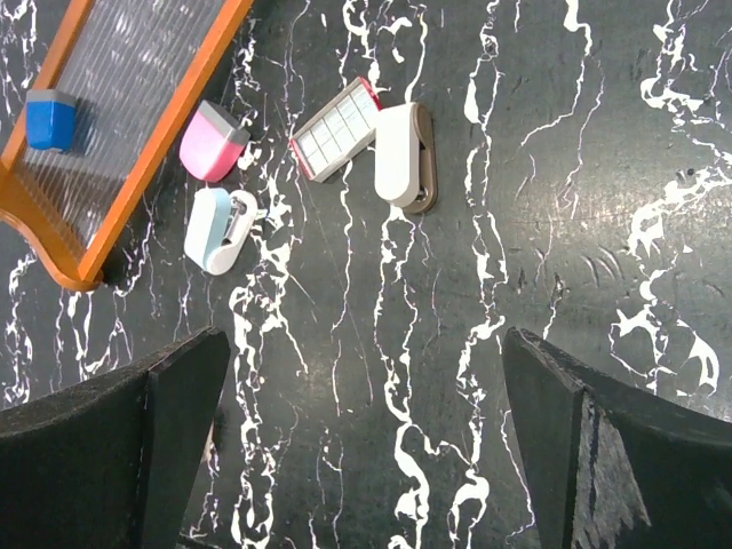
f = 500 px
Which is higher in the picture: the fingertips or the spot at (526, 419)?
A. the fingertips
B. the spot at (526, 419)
A.
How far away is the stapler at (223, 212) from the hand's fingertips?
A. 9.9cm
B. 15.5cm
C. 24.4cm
C.
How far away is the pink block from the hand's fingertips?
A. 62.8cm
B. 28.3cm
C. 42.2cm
B.
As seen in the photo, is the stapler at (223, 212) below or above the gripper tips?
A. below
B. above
B.
